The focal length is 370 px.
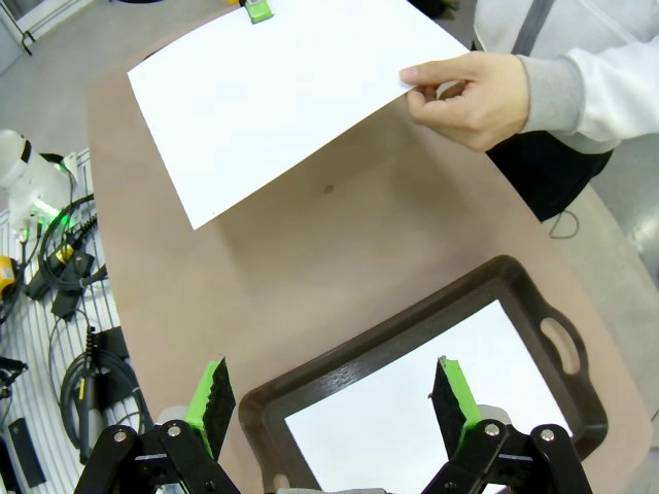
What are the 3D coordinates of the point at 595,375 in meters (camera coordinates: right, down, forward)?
(0.359, 0.162, 0.390)

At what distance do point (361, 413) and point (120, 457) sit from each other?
0.355 meters

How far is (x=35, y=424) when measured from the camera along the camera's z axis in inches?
21.88

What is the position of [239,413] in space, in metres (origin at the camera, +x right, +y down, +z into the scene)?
(-0.103, 0.183, 0.393)

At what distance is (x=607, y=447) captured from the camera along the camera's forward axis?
350 millimetres

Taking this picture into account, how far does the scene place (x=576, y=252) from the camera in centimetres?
136.1

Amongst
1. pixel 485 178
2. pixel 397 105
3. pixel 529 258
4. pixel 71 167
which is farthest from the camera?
pixel 71 167

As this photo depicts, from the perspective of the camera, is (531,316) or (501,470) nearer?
(501,470)

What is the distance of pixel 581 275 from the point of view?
1325 mm

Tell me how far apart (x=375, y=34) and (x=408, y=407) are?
41.7 cm

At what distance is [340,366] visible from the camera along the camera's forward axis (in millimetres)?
421

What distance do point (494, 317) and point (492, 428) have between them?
36.5 cm

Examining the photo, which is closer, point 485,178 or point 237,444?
point 237,444

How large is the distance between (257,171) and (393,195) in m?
0.251

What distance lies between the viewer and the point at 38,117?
1.956m

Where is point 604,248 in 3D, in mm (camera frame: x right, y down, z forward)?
(1249, -28, 1356)

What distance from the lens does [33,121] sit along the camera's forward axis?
76.89 inches

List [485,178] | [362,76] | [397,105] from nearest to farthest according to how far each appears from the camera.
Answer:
[362,76] < [485,178] < [397,105]

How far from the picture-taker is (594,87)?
271 mm

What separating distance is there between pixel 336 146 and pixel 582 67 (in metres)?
0.365

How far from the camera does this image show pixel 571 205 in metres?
1.440

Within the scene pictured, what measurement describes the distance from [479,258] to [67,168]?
0.928 metres
